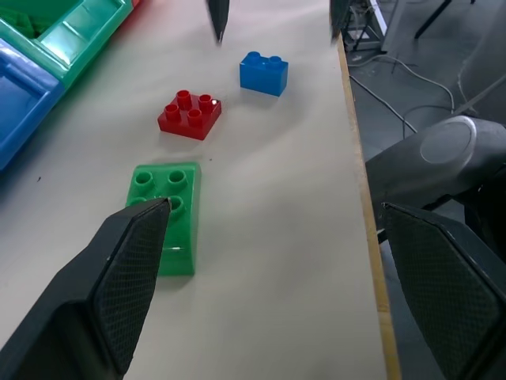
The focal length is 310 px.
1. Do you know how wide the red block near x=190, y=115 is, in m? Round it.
It's about 0.03m across.
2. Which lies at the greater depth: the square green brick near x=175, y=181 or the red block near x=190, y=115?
The red block, by depth.
